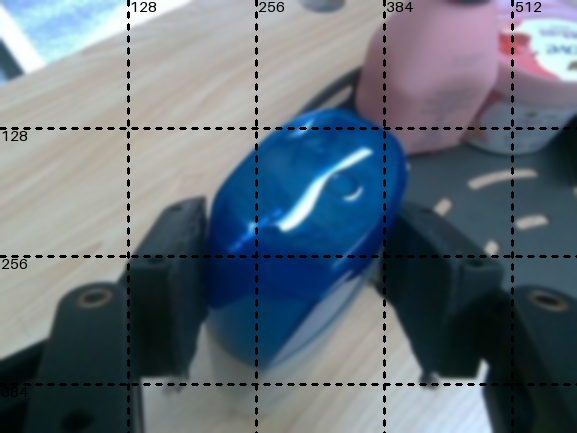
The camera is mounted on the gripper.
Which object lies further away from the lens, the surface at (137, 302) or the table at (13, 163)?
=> The table at (13, 163).
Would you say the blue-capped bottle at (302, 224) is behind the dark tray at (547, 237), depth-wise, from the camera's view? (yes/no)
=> No.
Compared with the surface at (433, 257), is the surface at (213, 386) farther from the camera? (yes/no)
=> Yes.
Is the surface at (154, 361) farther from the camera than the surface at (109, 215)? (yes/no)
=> No.
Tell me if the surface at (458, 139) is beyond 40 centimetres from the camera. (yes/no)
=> No.
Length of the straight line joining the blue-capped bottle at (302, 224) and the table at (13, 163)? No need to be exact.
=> Approx. 29 centimetres.
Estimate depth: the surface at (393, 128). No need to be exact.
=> Approx. 27 centimetres.
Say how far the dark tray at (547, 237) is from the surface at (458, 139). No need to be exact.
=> Approx. 9 centimetres.
